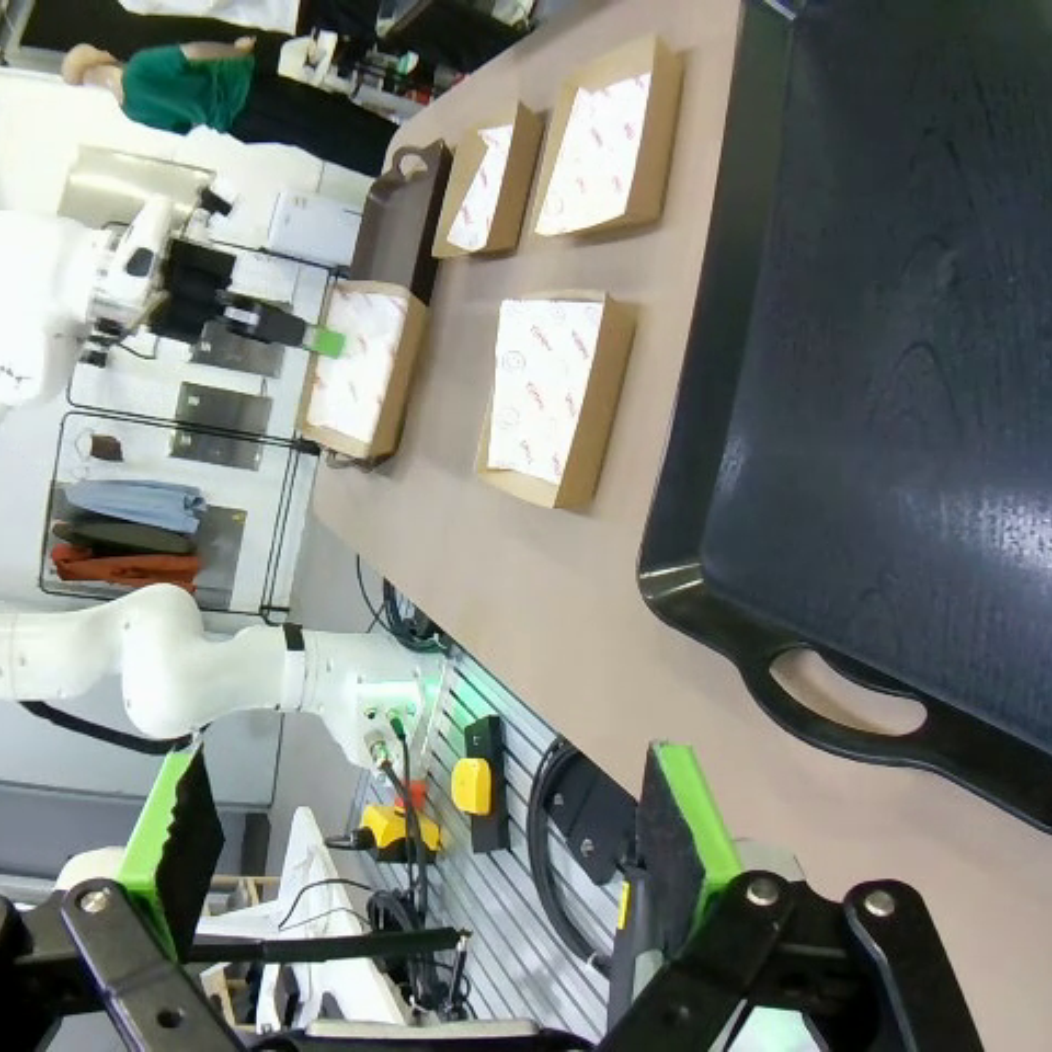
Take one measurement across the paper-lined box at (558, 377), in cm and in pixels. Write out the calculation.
True size ≈ 14.8 cm
Opposite edges: (538, 503), (572, 291)
Apparent size = √((572 − 538)² + (503 − 291)²) = 215 px
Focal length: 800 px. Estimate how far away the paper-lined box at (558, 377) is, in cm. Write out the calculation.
Distance = focal length × true size / apparent size = 800 × 14.8 / 215 = 55.1 cm
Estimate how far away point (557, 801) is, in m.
0.71
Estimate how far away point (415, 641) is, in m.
1.03
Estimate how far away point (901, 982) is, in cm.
6.9
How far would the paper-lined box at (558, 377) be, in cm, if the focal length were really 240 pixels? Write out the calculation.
Distance = focal length × true size / apparent size = 240 × 14.8 / 215 = 16.5 cm
